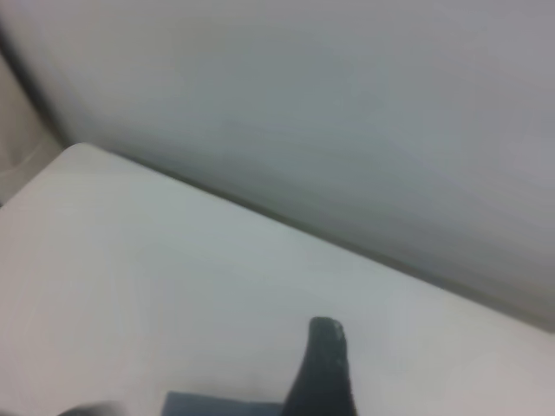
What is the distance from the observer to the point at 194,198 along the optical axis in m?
0.791

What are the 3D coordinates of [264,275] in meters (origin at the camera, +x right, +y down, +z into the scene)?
(-0.012, 0.079, 0.666)

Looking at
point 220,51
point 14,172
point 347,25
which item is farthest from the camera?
point 14,172

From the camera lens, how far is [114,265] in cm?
73.4

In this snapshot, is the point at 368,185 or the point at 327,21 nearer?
the point at 327,21

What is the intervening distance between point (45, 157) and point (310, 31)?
709mm

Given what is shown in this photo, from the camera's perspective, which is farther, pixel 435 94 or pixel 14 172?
pixel 14 172

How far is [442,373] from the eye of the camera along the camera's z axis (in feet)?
1.725

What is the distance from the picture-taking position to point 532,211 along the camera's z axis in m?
0.517

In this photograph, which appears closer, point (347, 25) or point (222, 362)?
point (347, 25)

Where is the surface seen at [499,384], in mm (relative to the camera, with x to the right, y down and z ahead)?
(214, 163, 505)

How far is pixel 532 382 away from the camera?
19.53 inches

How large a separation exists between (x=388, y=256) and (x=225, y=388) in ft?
0.937

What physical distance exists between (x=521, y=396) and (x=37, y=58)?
2.764 feet

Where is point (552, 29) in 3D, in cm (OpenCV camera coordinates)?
(19.7, -13.0, 37.5)

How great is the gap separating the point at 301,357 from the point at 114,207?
0.398 metres

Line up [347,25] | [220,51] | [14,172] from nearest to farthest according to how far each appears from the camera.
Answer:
[347,25]
[220,51]
[14,172]

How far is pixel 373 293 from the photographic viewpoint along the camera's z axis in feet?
2.006

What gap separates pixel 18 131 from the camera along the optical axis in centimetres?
93.9

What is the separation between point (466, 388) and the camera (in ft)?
1.669

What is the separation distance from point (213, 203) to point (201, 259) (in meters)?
0.104

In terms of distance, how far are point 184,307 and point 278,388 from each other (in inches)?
6.57

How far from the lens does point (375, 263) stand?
2.102 ft
